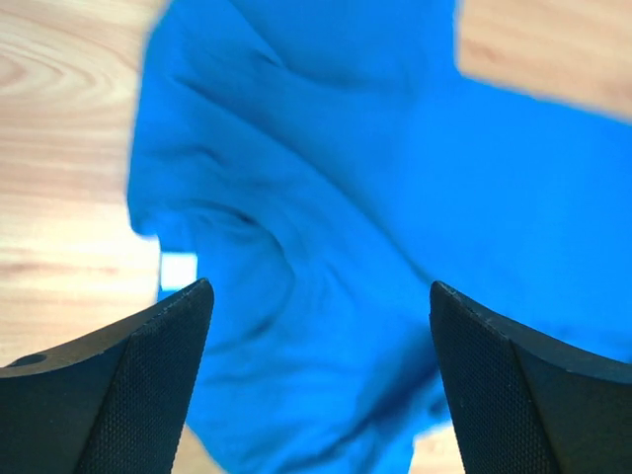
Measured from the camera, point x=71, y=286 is 26.3 cm away.
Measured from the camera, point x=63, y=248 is 25.5 cm away.
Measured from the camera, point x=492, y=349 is 9.4 cm away.
